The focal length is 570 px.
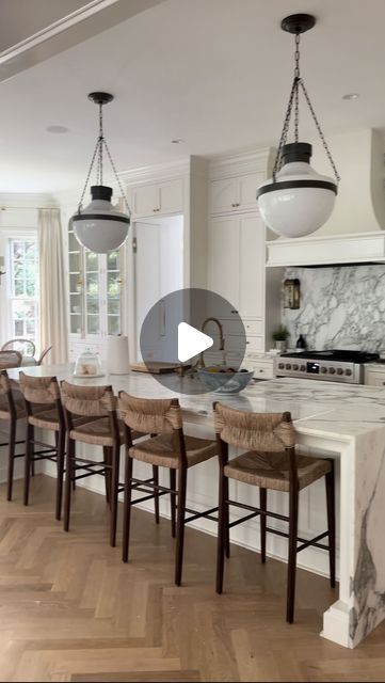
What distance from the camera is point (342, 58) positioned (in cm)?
316

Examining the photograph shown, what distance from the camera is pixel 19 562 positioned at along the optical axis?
2893 millimetres

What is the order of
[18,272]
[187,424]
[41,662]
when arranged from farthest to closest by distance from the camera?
1. [18,272]
2. [187,424]
3. [41,662]

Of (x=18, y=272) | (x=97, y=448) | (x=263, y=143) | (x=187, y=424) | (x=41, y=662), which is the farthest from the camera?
(x=18, y=272)

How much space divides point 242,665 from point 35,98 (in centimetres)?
348

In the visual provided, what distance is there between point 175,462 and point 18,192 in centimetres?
572

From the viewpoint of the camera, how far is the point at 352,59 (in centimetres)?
318

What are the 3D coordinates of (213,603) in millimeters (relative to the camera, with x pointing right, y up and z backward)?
(94, -1154, -2521)

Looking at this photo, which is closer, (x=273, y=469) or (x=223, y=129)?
(x=273, y=469)

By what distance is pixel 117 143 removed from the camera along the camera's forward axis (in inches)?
191

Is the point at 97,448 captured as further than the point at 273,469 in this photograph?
Yes

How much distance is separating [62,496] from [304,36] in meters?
3.07

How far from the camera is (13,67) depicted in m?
2.28

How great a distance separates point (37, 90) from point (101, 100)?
0.41m

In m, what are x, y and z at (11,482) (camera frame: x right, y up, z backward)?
(-1.20, -0.94, -3.80)

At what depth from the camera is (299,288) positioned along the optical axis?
17.1ft

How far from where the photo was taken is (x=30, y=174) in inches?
246

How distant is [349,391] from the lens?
315 centimetres

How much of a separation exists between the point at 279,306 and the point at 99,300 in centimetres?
236

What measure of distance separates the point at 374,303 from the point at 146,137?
232cm

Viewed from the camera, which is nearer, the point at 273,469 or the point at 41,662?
the point at 41,662

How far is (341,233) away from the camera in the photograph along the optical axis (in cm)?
456

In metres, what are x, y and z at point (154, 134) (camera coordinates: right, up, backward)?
(-0.31, 1.65, -4.58)
